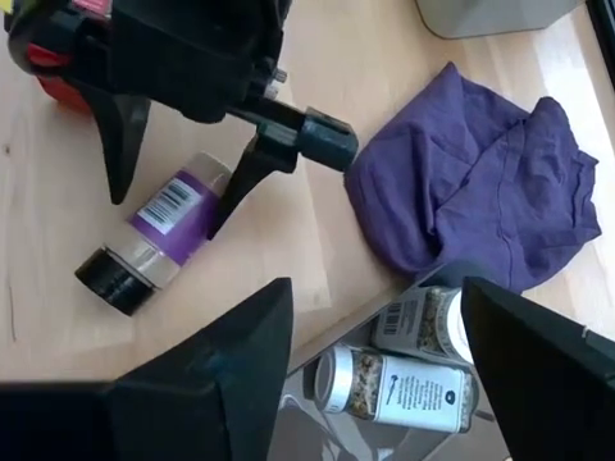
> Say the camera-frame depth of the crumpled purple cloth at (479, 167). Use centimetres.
roughly 36.1 centimetres
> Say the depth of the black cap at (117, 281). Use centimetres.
roughly 25.5 centimetres
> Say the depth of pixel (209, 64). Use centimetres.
roughly 17.3 centimetres
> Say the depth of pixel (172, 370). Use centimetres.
roughly 6.4 centimetres
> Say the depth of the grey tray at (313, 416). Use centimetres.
roughly 30.1 centimetres
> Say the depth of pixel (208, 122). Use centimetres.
roughly 19.4 centimetres
